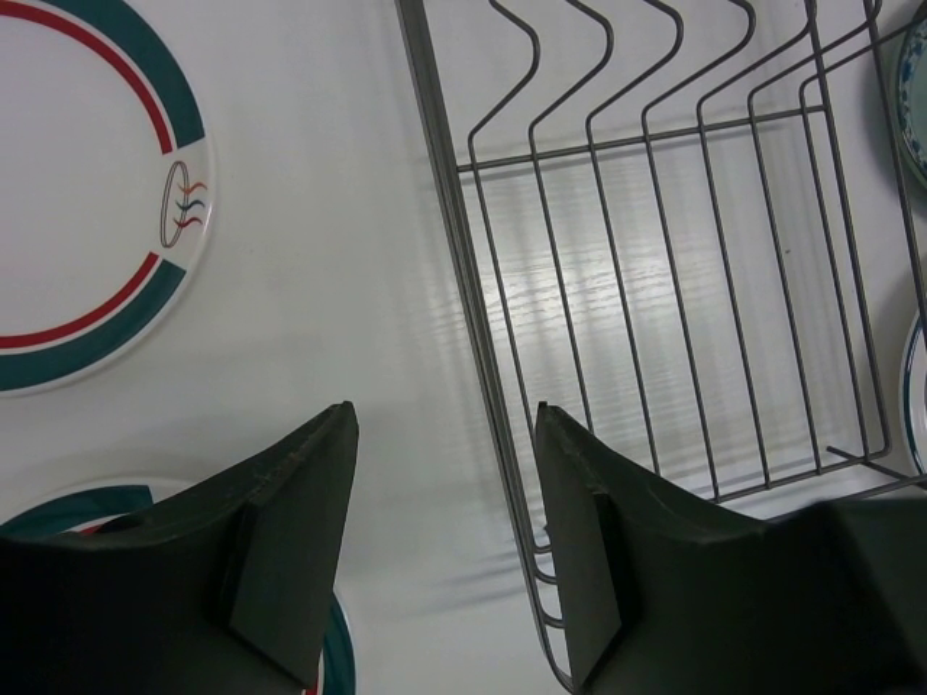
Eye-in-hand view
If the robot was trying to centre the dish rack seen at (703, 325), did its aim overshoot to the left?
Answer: Yes
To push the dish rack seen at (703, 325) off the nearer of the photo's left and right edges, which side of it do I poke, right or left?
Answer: Left
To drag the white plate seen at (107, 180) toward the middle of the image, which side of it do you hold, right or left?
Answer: Right
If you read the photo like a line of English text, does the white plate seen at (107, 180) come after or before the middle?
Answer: Before
